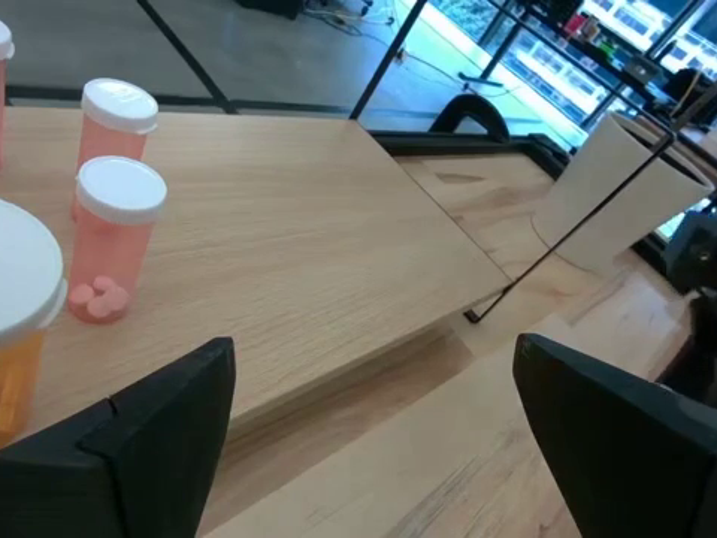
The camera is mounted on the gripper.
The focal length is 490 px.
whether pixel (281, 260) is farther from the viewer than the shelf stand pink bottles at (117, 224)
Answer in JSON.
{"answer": true}
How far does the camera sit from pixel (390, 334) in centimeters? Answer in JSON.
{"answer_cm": 25.9}
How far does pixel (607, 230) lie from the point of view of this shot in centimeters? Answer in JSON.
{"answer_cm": 54.0}
